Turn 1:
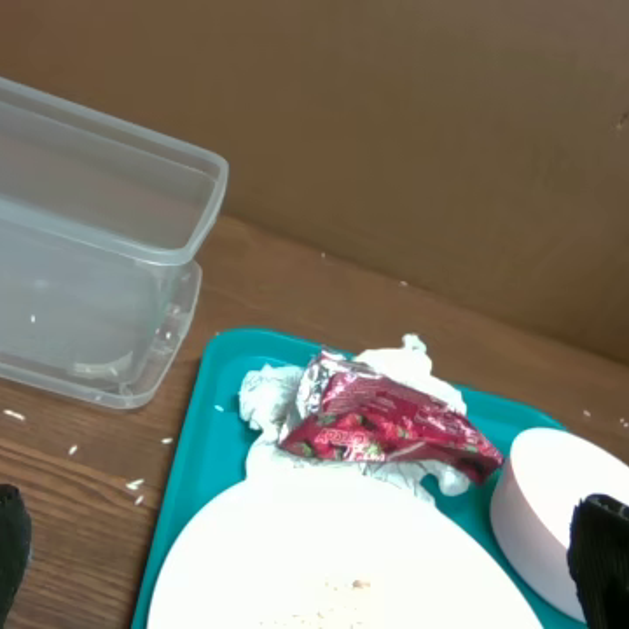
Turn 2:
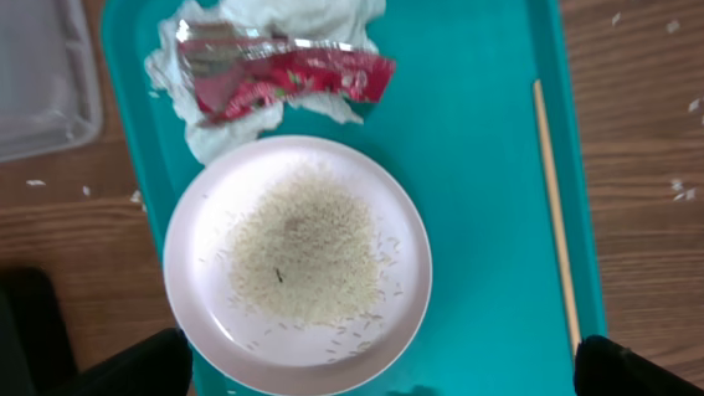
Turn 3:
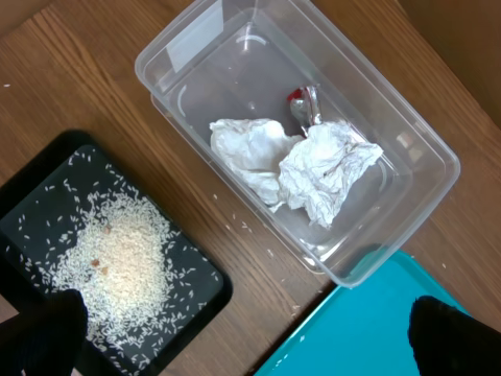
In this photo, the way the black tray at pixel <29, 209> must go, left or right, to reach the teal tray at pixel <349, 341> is right.
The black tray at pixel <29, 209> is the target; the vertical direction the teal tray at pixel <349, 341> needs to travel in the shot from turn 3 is up.
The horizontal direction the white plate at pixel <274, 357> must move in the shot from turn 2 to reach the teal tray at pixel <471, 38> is right.
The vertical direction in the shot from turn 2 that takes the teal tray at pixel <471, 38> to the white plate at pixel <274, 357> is down.
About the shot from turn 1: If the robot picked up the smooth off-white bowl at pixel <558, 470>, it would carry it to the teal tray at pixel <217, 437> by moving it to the left in the frame.
